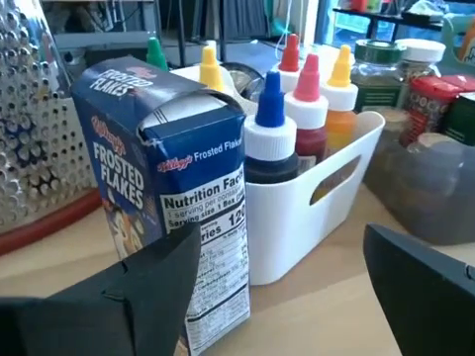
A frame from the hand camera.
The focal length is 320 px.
Question: To crop the small yellow-tipped bottle located at (210, 67) out of this picture while leaving the yellow bottle located at (339, 90) in, which edge, left or right, should the crop come from?
Answer: Left

Question: Split the photo with one vertical cut so the yellow bottle located at (339, 90) and the small yellow-tipped bottle located at (210, 67) land in different parts: is the yellow bottle located at (339, 90) in the right or left part?
Answer: Right

Question: Is a left pan the correct fix for the blue cereal box located at (161, 125) being off-centre?
Answer: Yes

Question: Scanning this photo from bottom to top, which of the yellow bottle located at (339, 90) or the blue-capped bottle located at (271, 164) do you reach last?
Answer: The yellow bottle

Question: To get the blue cereal box located at (161, 125) centred in the shot as soon as possible, should the camera turn left or right?
Answer: Left

